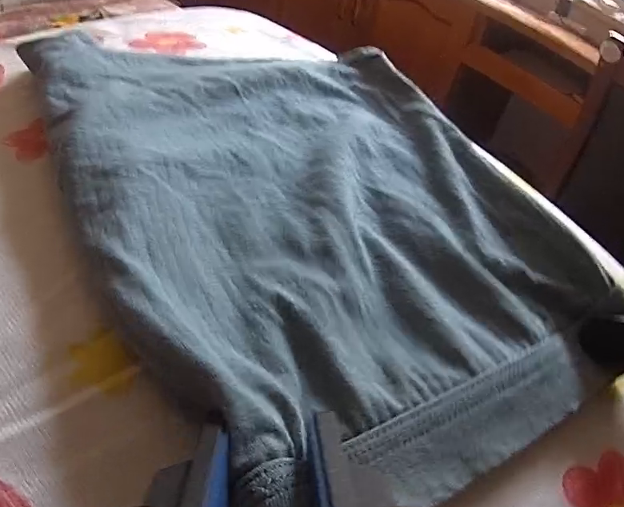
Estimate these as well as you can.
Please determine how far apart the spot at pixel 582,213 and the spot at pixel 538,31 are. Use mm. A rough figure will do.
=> 530
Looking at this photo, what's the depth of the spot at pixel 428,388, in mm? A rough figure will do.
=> 152
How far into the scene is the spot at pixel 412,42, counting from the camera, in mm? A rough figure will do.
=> 1338
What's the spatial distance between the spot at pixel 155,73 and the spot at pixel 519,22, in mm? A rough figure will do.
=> 1147
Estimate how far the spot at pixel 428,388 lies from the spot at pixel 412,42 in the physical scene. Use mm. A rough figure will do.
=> 1380
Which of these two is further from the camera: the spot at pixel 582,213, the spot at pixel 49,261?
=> spot at pixel 582,213
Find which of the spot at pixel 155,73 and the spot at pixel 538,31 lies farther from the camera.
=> spot at pixel 538,31
